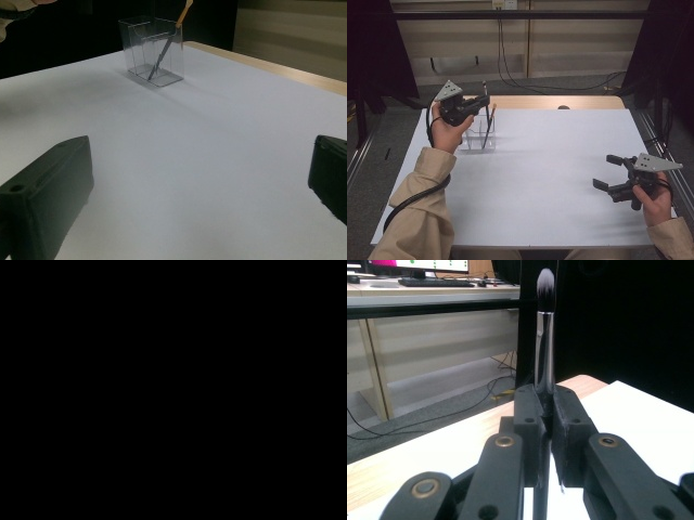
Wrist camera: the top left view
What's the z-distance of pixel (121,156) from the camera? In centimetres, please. About 27.9 cm.
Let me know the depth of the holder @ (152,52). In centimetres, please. Estimated at 39.3 cm.
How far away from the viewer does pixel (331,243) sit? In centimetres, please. 17.3 cm from the camera.
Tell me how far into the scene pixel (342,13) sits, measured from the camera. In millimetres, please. About 1174 mm from the camera.
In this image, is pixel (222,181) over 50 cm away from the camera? No.
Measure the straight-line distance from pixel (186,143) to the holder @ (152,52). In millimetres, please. About 185 mm, straight-line.
